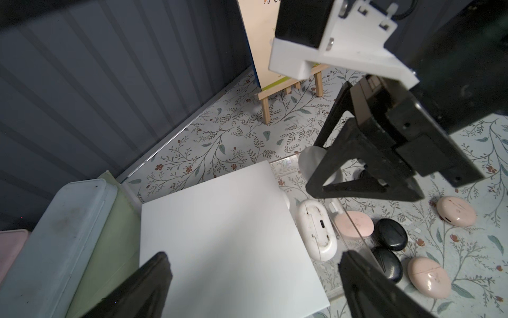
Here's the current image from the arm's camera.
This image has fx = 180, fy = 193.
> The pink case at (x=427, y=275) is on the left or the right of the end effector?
Right.
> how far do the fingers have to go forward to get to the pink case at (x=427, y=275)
9.4cm.
